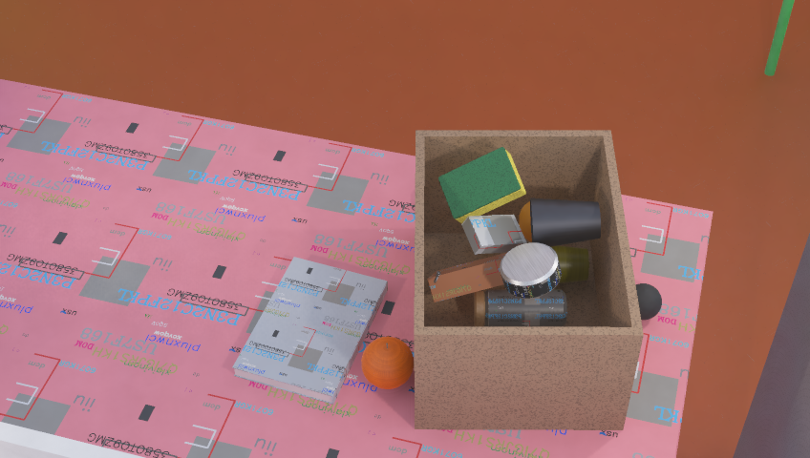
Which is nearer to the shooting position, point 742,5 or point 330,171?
point 330,171

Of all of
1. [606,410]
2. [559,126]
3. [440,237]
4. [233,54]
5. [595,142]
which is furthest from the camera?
[233,54]

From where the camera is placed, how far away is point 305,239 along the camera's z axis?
78.57 inches

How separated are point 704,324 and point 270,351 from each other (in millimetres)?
1312

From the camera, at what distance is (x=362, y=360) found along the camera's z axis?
176.2cm

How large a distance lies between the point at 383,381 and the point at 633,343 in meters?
0.375

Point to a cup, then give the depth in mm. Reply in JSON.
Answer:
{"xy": [564, 221], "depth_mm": 1747}

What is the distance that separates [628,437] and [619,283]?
22.7cm

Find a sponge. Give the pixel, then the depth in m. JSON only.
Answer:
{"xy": [481, 185], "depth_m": 1.769}

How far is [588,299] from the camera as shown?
1896 millimetres

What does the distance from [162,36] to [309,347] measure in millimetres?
1961

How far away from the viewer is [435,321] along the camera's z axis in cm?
186.9

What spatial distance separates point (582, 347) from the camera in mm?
1591

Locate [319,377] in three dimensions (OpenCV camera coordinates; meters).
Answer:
(-0.126, 0.219, 1.774)

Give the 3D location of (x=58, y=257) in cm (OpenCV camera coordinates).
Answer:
(-56.9, 4.6, 197.3)

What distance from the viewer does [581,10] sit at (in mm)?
3599

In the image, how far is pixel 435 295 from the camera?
180.3 centimetres

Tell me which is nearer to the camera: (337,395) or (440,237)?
(337,395)

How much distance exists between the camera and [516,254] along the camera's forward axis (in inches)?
68.45
